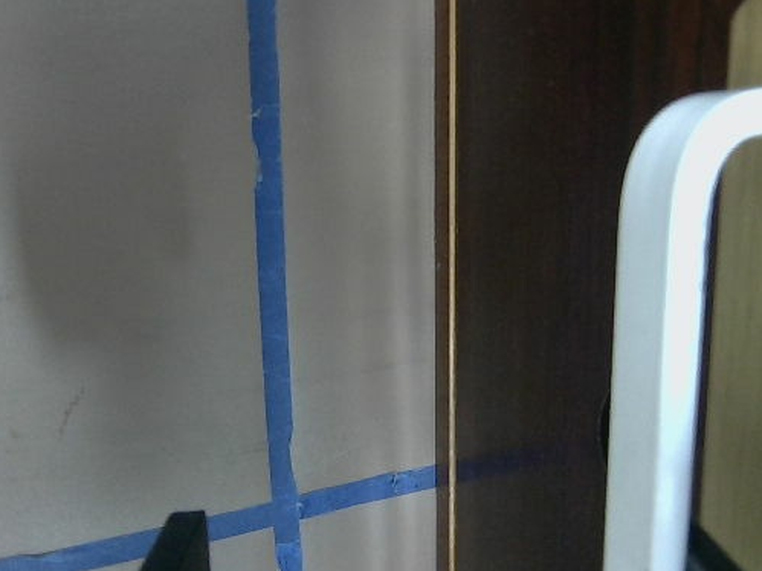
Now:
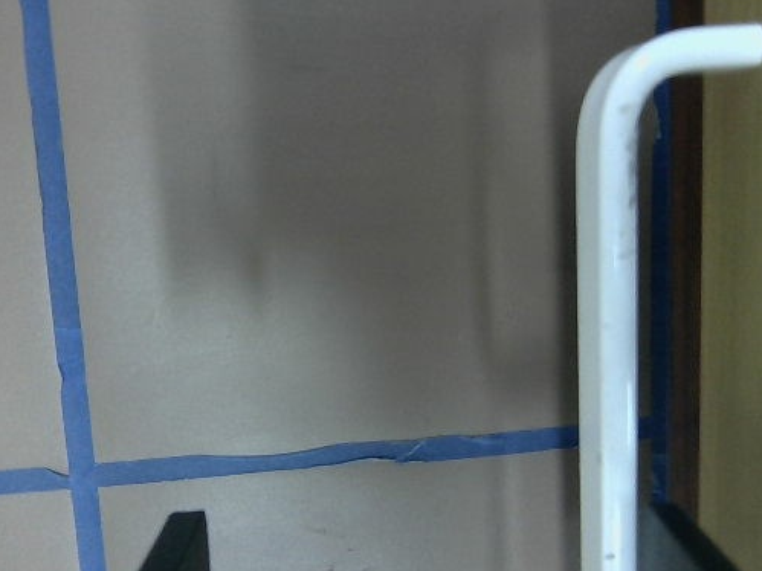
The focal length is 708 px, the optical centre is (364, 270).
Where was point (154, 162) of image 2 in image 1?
out of view
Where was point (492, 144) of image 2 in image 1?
[38, 190]
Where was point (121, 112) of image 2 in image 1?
out of view
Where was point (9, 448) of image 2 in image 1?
out of view
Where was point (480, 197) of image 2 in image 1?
[26, 258]
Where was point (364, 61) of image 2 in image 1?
out of view
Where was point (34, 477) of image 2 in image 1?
out of view
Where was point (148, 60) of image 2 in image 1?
out of view
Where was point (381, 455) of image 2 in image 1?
out of view
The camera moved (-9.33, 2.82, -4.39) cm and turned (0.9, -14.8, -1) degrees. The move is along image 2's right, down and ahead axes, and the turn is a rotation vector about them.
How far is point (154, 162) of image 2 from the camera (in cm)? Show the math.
In image 1: out of view, so can't triangulate
Depth by eye: about 27.1 cm
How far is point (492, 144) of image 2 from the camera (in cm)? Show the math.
In image 1: (38, 190)
Lens distortion: small
With the camera's turn undone = (38, 190) rotated by (-0.9, 14.8, 1) degrees = (242, 203)
Shift in x = 242 - 492 = -250 px
Pixels from centre = 242 - 364 = -122 px
Depth = (focal length * move right - pixels from centre * move ahead) / shift = (708 * (-9.33) - (-122) * (-4.39)) / (-250) = (-6605.64 - 535.58) / (-250) = -7141.22 / (-250) = 28.6 cm
